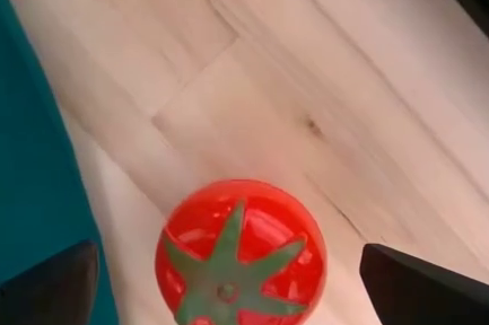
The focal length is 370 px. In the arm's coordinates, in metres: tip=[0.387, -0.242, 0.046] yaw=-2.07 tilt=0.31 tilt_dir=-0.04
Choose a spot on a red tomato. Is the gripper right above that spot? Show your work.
Red tomato: pixel (242, 248)
Going straight down, the gripper lands at: (227, 259)
Gap right in the picture ≈ 0.005 m
Gap up in the picture ≈ 0.004 m
Picture right, in the arm's axes = (cos(yaw), sin(yaw)) = (cos(-2.07), sin(-2.07)) = (-0.479, -0.878)
Picture up, in the arm's axes = (-sin(yaw), cos(yaw)) = (0.878, -0.479)
Move = gap right × picture right + gap up × picture up = 0.005 × (-0.479, -0.878) + 0.004 × (0.878, -0.479) = (0.001, -0.006) m
Goal = tip + move = (0.387, -0.242) + (0.001, -0.006) = (0.388, -0.248) m
Distance to move = √(0.001² + (-0.006)²) = 0.006 m
Lined up (within 0.02 m)? 0.006 < 0.02, so yes
